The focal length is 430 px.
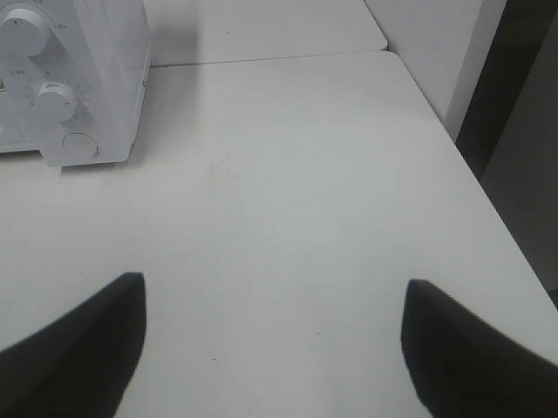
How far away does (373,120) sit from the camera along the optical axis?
0.58 meters

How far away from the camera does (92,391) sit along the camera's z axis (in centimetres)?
8.5

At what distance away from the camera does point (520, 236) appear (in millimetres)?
1161

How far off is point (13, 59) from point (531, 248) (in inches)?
46.10

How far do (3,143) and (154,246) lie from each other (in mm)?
212

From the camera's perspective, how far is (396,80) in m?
0.65

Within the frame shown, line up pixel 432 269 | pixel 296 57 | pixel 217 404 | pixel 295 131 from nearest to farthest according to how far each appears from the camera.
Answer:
pixel 217 404
pixel 432 269
pixel 295 131
pixel 296 57

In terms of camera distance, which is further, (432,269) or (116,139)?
(116,139)

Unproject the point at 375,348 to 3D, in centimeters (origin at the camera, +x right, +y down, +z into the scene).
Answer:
(8.0, 13.0, 36.6)

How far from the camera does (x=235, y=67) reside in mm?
685

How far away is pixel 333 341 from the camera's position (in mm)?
371

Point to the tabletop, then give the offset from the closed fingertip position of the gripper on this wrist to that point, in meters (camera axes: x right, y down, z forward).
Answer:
(288, 174), offset (0.010, -0.054, 0.396)

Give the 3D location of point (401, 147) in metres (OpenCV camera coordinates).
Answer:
(0.152, -0.057, 0.545)

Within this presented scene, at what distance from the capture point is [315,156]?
53.7 centimetres

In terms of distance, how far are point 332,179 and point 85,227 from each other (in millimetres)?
277

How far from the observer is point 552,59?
38.87 inches

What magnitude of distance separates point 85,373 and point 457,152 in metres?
0.53

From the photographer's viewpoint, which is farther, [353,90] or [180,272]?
[353,90]
